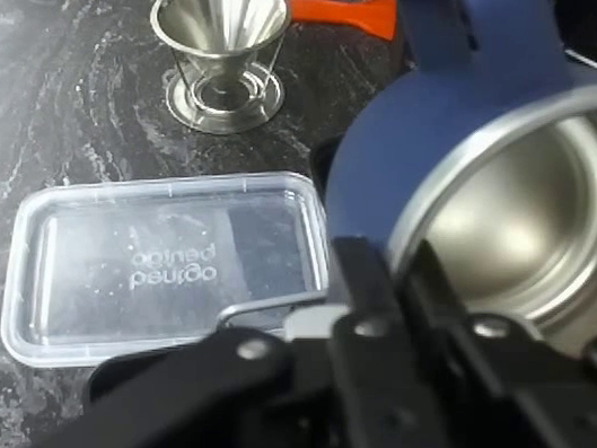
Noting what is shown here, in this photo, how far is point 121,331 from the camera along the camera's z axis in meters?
0.525

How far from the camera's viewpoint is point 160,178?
618 millimetres

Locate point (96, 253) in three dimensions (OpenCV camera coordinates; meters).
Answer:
(-0.140, 0.020, 0.566)

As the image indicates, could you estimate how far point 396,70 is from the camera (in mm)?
645

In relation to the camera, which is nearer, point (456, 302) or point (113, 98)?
point (456, 302)

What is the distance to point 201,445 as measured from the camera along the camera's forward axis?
10.6 cm

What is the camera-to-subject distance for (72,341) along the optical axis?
52.0 cm

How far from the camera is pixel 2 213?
598 mm

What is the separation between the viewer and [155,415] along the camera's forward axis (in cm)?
10.4

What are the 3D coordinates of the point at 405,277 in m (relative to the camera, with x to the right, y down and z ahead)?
(0.020, 0.010, 0.157)

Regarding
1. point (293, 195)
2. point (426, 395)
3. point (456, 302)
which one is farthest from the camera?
point (293, 195)

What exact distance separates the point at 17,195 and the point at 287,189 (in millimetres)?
203

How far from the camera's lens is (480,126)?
0.512 feet

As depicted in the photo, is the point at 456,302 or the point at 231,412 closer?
the point at 231,412

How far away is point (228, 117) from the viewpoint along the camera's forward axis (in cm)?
65.7

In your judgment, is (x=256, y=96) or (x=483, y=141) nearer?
(x=483, y=141)

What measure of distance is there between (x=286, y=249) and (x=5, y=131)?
0.260 metres

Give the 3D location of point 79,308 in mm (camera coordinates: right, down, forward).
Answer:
(-144, 55, 537)

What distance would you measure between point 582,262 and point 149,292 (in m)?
0.368

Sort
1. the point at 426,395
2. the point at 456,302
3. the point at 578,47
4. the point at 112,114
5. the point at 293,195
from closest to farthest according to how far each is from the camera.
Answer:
the point at 426,395
the point at 456,302
the point at 293,195
the point at 112,114
the point at 578,47

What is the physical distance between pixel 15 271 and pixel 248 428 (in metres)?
0.470

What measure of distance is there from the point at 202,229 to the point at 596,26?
0.391 metres

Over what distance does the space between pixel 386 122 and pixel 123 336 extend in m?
0.371
